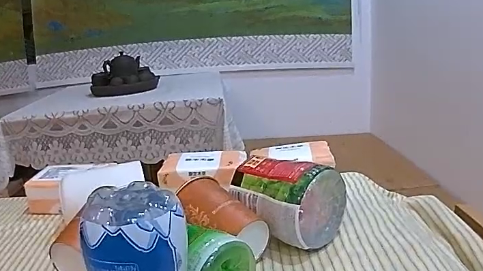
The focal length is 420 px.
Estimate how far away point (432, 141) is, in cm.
138.3
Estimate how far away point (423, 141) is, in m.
1.448
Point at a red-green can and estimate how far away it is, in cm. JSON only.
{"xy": [296, 204], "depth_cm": 38.1}
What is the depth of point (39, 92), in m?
1.795
